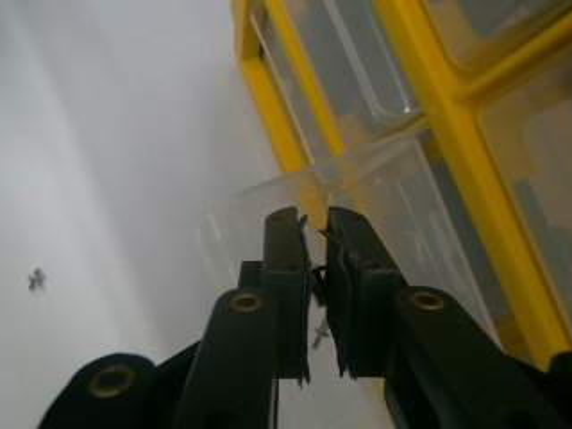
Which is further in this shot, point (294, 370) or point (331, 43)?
point (331, 43)

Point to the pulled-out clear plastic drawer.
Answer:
(388, 192)

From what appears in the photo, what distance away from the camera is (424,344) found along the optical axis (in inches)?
2.52

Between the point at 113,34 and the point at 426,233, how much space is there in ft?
0.986

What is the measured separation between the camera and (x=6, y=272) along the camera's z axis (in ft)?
0.942

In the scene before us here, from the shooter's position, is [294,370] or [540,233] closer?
[294,370]

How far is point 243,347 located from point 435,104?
9.3 cm

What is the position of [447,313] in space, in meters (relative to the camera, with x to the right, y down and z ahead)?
(0.030, 0.018, 0.072)

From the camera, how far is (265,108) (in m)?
0.304

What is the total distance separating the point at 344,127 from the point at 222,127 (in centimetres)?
15.1

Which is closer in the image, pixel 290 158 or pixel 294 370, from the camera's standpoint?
pixel 294 370

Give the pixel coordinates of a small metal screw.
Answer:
[315, 338]

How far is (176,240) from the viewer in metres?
0.307

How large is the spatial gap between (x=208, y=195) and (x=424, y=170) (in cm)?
21.1

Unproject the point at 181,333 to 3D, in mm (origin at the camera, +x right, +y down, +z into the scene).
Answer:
(-82, 93, 301)

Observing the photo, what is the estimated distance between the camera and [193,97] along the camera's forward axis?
32.0cm

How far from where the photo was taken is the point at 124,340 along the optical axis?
295 mm

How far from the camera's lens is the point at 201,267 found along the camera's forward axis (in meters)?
0.308

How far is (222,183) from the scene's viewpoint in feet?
1.041
